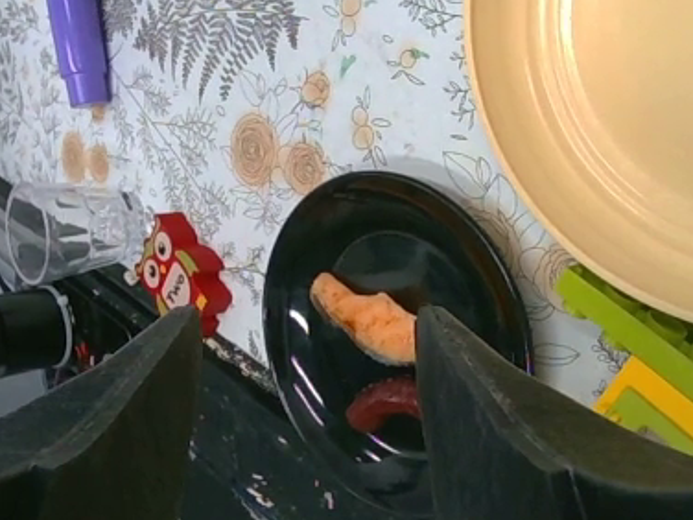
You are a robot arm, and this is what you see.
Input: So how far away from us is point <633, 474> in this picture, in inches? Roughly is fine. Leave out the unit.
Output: 3
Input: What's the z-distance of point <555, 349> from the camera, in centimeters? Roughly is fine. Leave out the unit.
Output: 28
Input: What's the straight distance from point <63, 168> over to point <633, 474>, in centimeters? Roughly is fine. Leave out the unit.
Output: 55
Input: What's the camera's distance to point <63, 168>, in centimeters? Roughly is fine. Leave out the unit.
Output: 55
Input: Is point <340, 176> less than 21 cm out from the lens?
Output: No
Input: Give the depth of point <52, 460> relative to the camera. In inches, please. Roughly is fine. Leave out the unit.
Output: 3
